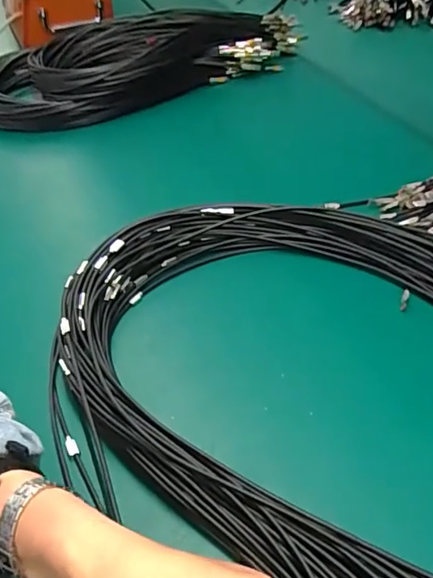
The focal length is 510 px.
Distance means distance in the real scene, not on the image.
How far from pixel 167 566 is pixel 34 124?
709mm

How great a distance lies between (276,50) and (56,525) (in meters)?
0.912

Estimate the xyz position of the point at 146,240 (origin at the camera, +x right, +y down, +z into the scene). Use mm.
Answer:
(-71, -48, 520)

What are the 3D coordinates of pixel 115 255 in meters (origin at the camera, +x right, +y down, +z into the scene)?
(-0.096, -0.031, 0.487)

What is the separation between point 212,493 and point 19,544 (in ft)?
0.406

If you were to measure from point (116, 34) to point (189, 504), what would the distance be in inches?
32.11

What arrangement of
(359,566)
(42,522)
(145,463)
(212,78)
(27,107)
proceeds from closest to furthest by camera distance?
(42,522)
(359,566)
(145,463)
(27,107)
(212,78)

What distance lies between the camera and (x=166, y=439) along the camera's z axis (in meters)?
0.347

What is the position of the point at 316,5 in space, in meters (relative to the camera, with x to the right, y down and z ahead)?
(0.219, -0.624, 1.197)

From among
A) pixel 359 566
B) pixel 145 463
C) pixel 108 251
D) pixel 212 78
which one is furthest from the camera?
pixel 212 78

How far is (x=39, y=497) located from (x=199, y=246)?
327mm

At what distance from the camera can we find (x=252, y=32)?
94.4 centimetres

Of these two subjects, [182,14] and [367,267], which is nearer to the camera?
[367,267]

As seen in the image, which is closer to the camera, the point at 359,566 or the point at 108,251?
the point at 359,566

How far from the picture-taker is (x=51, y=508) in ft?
0.828

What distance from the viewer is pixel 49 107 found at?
0.775 metres

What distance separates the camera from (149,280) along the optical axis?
1.668 feet

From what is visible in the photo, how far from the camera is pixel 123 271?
0.491 metres

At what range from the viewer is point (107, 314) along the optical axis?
1.548 feet

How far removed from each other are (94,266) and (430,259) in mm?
315

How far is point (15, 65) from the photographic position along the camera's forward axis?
90.2cm

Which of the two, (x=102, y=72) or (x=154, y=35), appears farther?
(x=154, y=35)

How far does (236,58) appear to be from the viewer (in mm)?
878
